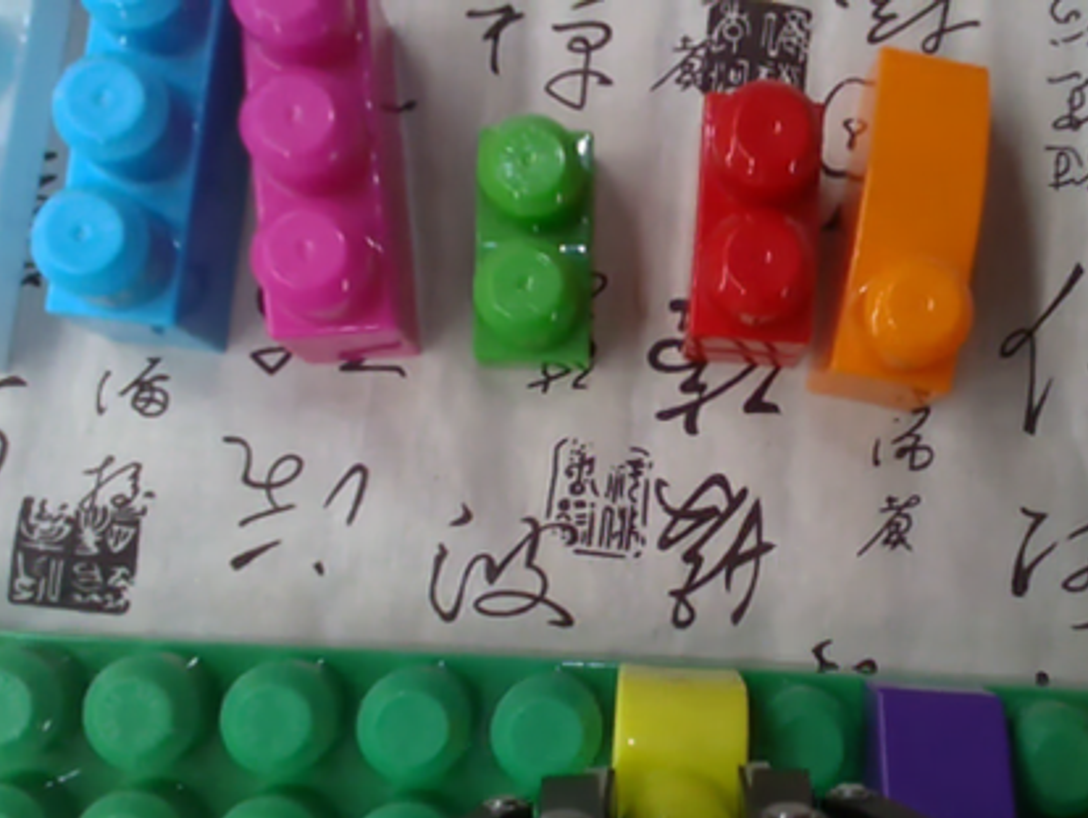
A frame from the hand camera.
The orange brick at (907,306) is where the pink block at (316,130) has to end up. Which way does it move, left or right?
right

From the purple brick at (936,727), is the green block at (534,272) down or up in the frame?
up

Going by the photo, to move the purple brick at (936,727) to where the pink block at (316,130) is, would you go right or left?
left

Does the green block at (534,272) have a width below 5 centimetres?
Yes

How should the pink block at (316,130) be displaced, using the camera's left/right, up/down and forward/back directions, so that it sits where the green block at (534,272) is? In cm, please. Count right and down and forward as positive.
[4.8, 2.9, 1.9]

